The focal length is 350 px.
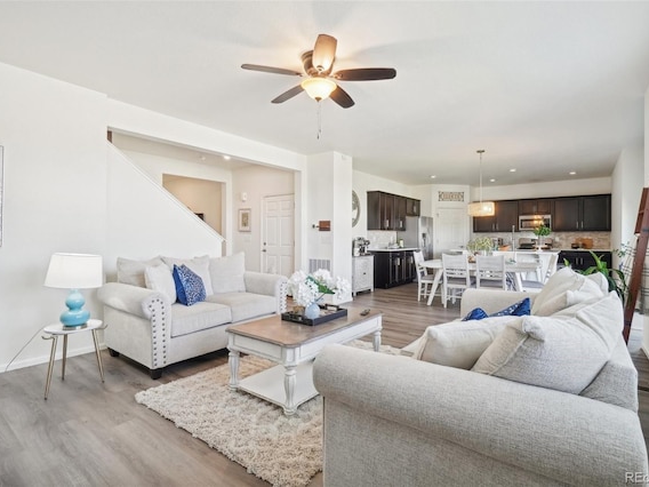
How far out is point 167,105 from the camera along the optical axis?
3955 millimetres

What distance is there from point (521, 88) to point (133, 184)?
14.0ft

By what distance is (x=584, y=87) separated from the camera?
133 inches

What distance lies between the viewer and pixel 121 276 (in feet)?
11.4

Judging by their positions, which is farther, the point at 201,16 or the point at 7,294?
the point at 7,294

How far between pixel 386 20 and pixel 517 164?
5522 millimetres

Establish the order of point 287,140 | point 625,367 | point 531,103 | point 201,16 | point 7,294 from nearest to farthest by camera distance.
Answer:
point 625,367, point 201,16, point 7,294, point 531,103, point 287,140

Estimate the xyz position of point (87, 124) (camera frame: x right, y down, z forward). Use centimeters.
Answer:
(-237, -119, 357)

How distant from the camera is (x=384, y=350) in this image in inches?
135

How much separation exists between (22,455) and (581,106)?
559cm

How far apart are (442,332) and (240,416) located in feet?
5.13

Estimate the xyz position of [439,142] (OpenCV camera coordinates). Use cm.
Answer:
(176, -155, 532)

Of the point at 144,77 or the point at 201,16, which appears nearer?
the point at 201,16

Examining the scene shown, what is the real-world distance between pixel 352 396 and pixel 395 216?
7489 mm

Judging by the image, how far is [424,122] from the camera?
4413 millimetres

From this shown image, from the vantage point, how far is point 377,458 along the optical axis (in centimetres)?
120

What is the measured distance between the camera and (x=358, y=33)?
250 centimetres

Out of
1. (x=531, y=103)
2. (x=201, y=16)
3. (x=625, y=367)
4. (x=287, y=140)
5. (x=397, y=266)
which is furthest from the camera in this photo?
(x=397, y=266)

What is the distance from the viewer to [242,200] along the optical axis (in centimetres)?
759

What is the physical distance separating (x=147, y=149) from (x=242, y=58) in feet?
12.6

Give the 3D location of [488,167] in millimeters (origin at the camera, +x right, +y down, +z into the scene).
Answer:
(3361, -1554, 7092)

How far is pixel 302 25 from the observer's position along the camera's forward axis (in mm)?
2427

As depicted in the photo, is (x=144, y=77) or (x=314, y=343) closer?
(x=314, y=343)
